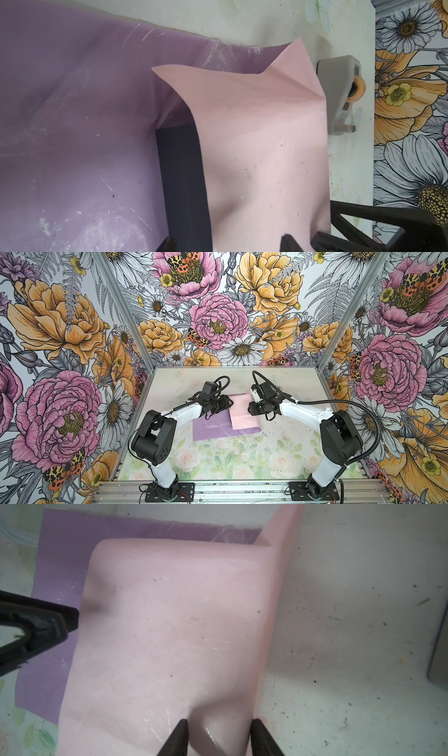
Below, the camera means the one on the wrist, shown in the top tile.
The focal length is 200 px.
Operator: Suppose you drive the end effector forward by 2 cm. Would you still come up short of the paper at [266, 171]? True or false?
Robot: true
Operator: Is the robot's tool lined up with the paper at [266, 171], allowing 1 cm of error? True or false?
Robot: false
